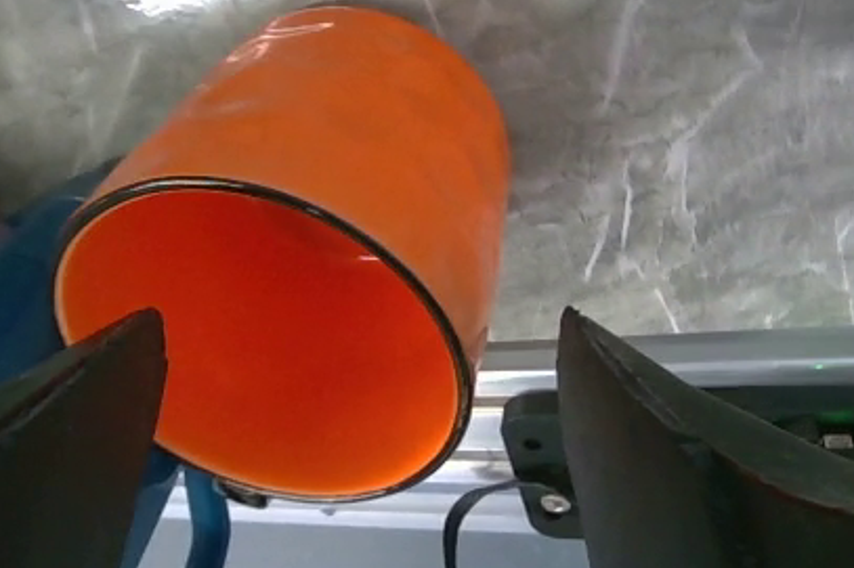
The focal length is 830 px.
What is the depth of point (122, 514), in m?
0.127
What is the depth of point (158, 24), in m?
0.219
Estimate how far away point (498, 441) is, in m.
0.291
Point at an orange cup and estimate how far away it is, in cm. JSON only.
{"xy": [307, 120], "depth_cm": 14.9}
